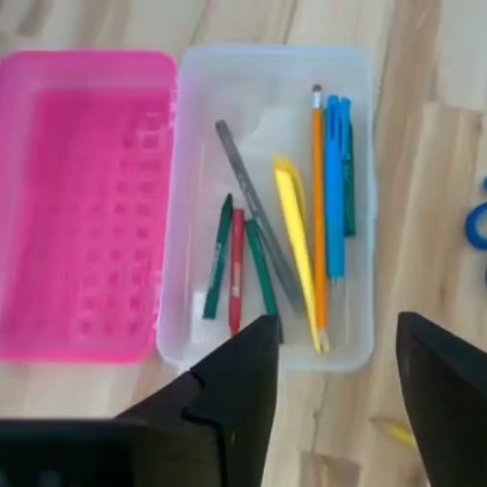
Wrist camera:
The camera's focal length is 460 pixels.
If the gripper needs to reach the red crayon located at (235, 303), does it go left or right from the camera's viewpoint?
(a) right
(b) left
Answer:
(b) left
If the arm jogs its gripper a bit to the right in the camera image, does that move it away from or toward the red crayon?
(a) toward
(b) away from
Answer:
(b) away from
